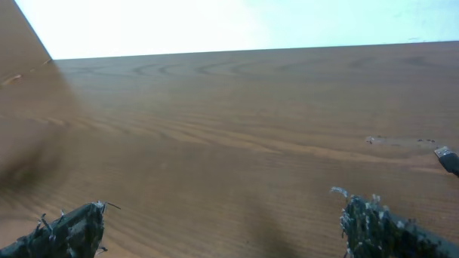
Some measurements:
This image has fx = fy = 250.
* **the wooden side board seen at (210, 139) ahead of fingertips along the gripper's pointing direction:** 0.274 meters
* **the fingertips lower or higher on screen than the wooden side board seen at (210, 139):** lower
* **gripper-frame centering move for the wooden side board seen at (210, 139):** 0.010 meters left / 0.094 meters down
